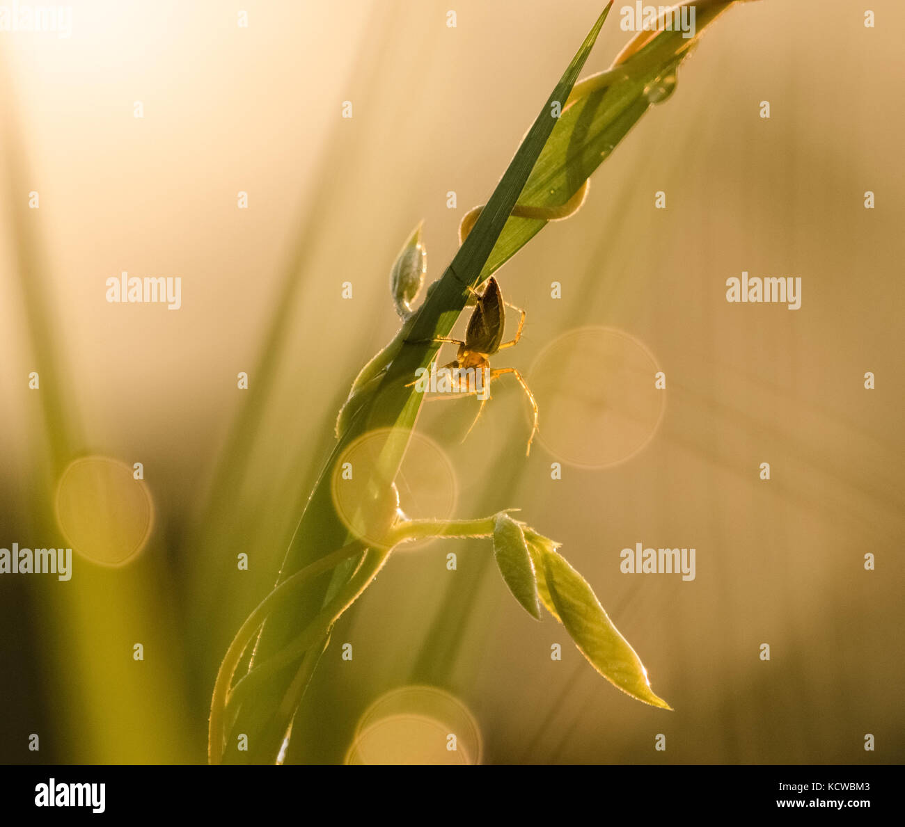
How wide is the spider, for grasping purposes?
The spider is approximately 1 centimetre in width.

